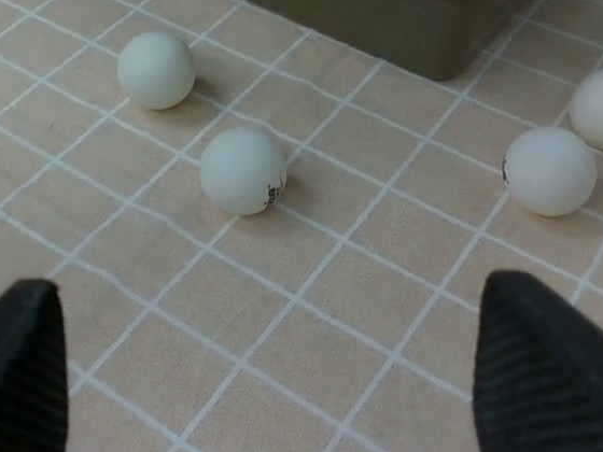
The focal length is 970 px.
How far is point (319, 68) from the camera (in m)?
0.526
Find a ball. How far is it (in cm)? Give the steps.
Pixel: (550, 163)
Endpoints: (503, 172), (596, 172)
Span in pixels = 596 − 503 = 93 px
Actual span ≈ 3.9 cm
Depth = focal length × actual span / span in pixels = 970 × 3.9 / 93 = 40.7 cm
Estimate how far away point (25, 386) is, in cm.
9.9
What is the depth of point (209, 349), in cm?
39.9
